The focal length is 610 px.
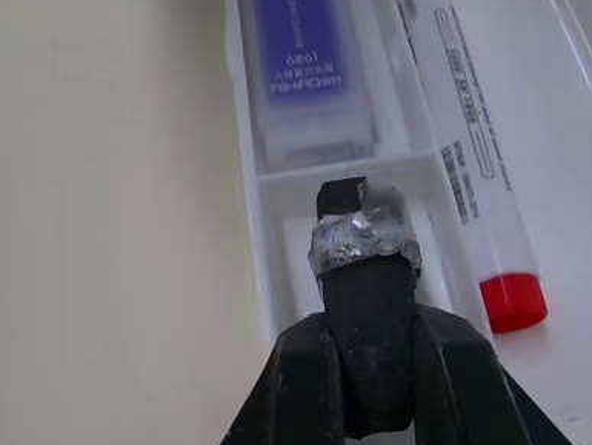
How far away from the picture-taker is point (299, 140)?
0.130 m

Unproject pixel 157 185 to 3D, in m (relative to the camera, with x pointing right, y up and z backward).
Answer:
(-0.032, 0.008, -0.143)

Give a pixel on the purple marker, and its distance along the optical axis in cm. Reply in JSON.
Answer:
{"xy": [302, 34], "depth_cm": 14.1}

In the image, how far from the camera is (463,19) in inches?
6.20

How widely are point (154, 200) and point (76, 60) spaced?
52 millimetres

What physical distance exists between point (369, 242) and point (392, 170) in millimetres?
37

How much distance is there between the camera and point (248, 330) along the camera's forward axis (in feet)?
0.408

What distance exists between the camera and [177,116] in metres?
0.152

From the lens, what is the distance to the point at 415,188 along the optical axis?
128 mm

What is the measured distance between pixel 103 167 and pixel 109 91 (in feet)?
0.075

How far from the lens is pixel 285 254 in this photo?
0.127 m

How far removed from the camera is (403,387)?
0.274ft

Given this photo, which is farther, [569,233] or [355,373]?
[569,233]

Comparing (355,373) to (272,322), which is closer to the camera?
(355,373)

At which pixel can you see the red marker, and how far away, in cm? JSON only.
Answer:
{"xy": [457, 130], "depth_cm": 13.0}

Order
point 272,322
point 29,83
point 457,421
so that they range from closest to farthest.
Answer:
1. point 457,421
2. point 272,322
3. point 29,83

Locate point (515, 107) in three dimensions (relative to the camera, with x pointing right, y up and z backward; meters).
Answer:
(0.052, 0.027, -0.144)

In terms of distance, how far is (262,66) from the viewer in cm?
13.8

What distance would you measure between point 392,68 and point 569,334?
0.070m
